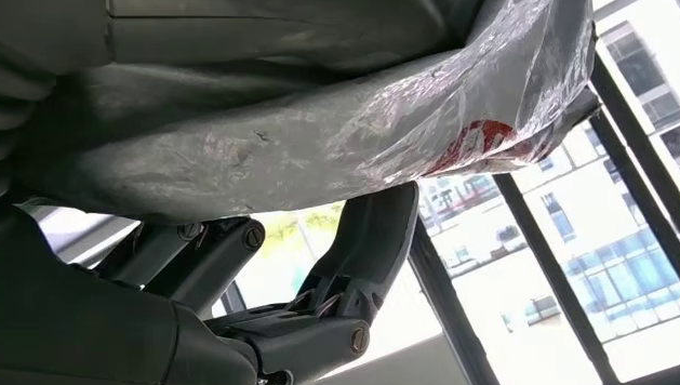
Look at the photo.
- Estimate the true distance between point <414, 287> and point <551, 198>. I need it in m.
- ~0.86 meters.
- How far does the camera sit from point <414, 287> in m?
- ~2.53 meters.
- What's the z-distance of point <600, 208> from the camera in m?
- ~2.39 meters.
